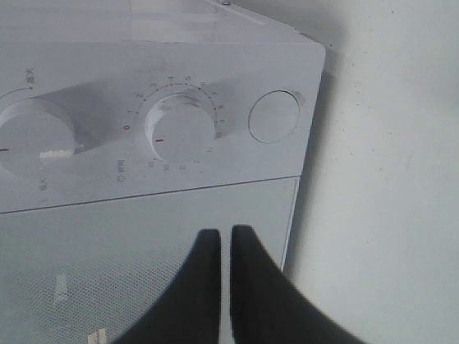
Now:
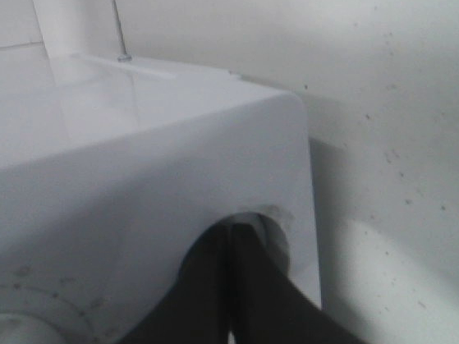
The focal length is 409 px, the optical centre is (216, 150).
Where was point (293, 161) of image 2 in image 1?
[313, 75]
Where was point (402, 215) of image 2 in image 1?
[354, 111]
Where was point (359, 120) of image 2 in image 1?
[349, 65]
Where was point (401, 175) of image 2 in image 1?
[358, 92]
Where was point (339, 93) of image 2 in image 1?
[344, 51]
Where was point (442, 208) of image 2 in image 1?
[369, 107]
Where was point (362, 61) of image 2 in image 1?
[357, 38]
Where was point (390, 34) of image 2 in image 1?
[370, 29]
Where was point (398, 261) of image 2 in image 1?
[346, 133]
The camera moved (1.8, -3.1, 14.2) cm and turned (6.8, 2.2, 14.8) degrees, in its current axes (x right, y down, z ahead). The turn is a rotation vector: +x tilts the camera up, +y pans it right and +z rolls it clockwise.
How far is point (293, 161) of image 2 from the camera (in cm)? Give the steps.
Same point in image 1: (313, 75)
Lens distortion: small
With the camera's turn undone = (313, 75) rotated by (-6.8, -2.2, -14.8) degrees = (280, 105)
Parallax in y = 105 - 161 = -56 px
Pixels from centre = 105 - 150 = -45 px
Depth = (focal length · move down - pixels from centre · move ahead) / parallax = (409 · (-3.1) - (-45) · 14.2) / (-56) = (-1267.9 - (-639)) / (-56) = -628.9 / (-56) = 11.2 cm
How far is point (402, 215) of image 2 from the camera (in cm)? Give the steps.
Same point in image 1: (354, 111)
Lens distortion: small
With the camera's turn undone = (354, 111) rotated by (-6.8, -2.2, -14.8) degrees = (328, 128)
Parallax in y = 128 - 215 = -87 px
Pixels from centre = 128 - 150 = -22 px
Depth = (focal length · move down - pixels from centre · move ahead) / parallax = (409 · (-3.1) - (-22) · 14.2) / (-87) = (-1267.9 - (-312.4)) / (-87) = -955.5 / (-87) = 11.0 cm
